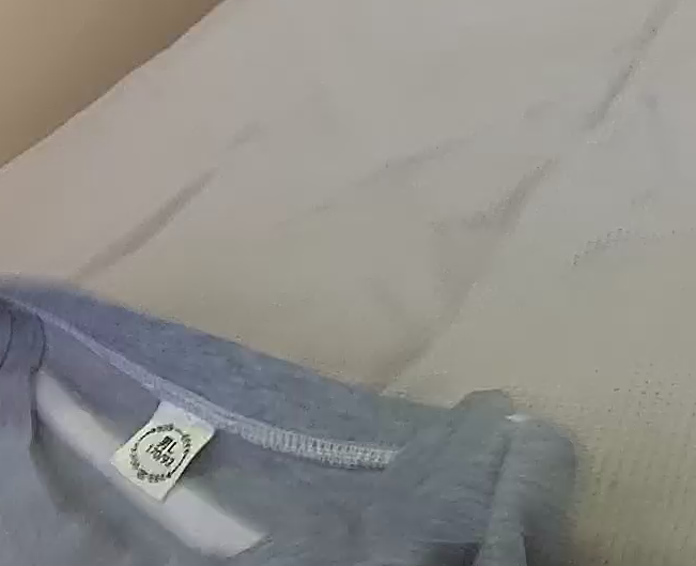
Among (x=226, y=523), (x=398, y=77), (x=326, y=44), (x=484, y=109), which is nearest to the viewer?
(x=226, y=523)

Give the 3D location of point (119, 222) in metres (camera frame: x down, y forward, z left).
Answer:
(-0.045, 0.554, 0.164)

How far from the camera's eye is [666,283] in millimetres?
211

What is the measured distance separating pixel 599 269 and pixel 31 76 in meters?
1.80

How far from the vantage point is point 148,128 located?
0.75 m

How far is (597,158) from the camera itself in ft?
1.05

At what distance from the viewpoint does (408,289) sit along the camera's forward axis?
288mm

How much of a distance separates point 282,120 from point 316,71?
94 millimetres

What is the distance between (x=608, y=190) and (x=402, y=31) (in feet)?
1.25

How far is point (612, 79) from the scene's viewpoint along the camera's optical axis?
384 mm

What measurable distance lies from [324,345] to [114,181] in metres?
0.44

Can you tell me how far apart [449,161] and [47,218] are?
0.44 m

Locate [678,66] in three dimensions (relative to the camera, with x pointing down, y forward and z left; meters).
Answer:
(-0.112, 0.365, -0.160)

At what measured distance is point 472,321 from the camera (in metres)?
0.24

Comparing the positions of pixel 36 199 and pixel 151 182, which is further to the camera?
pixel 36 199

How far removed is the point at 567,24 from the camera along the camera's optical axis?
1.583 feet

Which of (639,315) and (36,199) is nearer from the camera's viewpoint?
(639,315)

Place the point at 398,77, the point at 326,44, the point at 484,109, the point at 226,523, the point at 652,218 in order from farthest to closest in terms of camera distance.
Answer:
the point at 326,44
the point at 398,77
the point at 484,109
the point at 652,218
the point at 226,523

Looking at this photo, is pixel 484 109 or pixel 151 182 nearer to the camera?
pixel 484 109

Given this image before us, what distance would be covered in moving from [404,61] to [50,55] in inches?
59.15

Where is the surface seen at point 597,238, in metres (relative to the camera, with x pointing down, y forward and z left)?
(-0.016, 0.256, -0.082)

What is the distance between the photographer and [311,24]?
0.77 meters

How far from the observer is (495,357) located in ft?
0.70
